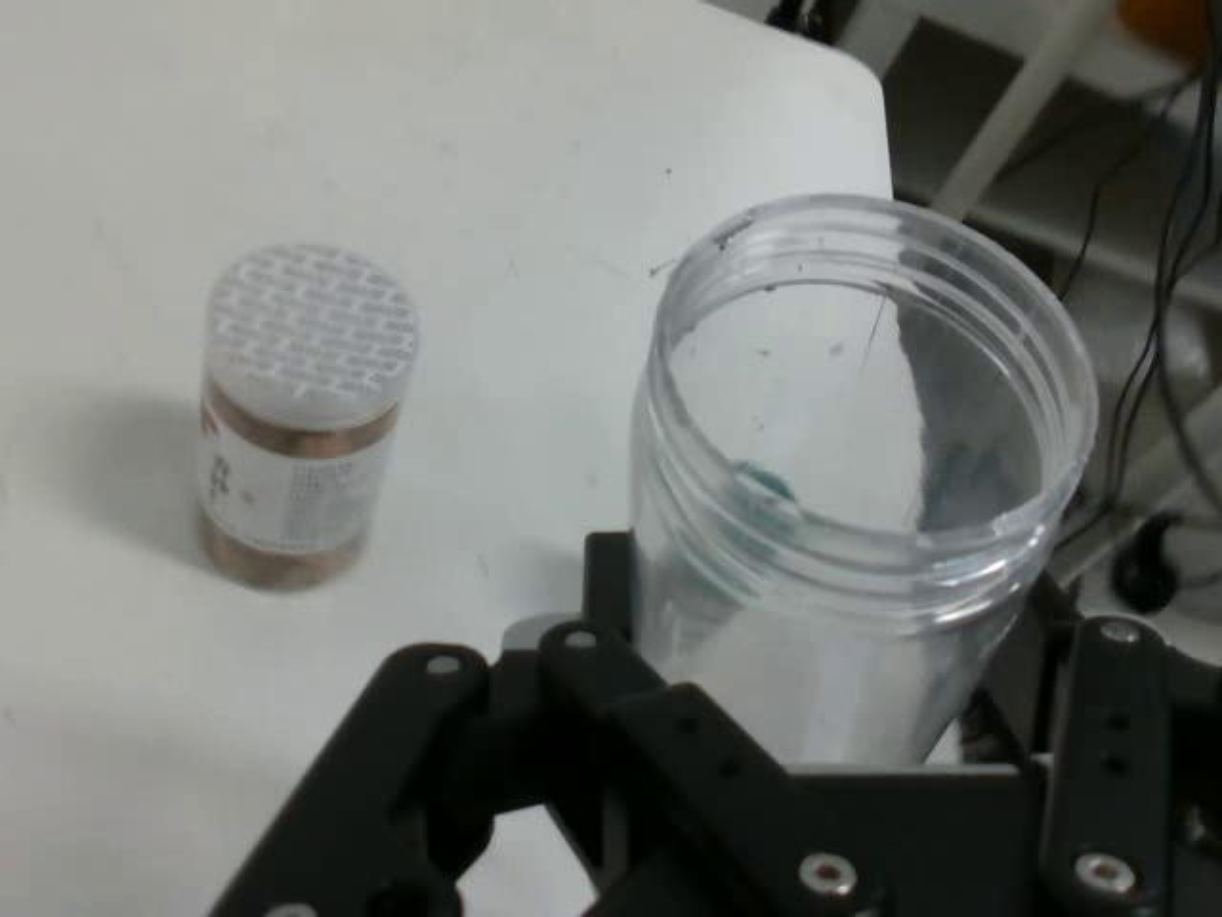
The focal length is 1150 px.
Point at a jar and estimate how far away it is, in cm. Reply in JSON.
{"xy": [312, 325], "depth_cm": 35.4}
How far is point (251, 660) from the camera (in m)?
0.412
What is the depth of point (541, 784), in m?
0.144
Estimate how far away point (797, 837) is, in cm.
9.8
